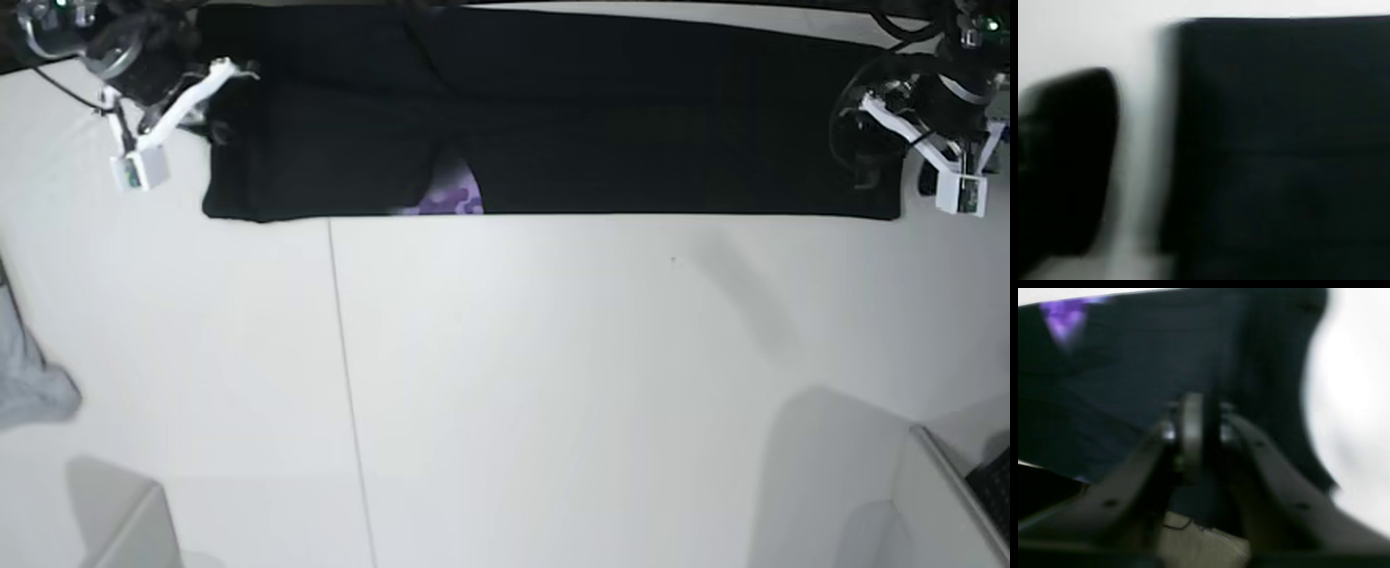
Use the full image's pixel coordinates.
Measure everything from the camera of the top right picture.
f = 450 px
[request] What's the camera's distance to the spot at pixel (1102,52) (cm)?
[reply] 22.9 centimeters
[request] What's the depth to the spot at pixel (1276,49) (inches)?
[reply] 8.3 inches
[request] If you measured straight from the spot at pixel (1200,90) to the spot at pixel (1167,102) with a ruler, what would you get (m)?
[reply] 0.018 meters
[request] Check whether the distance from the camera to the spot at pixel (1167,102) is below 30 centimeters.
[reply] yes
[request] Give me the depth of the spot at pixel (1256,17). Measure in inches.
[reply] 8.5 inches
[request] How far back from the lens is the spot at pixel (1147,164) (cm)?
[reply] 22.6 centimeters
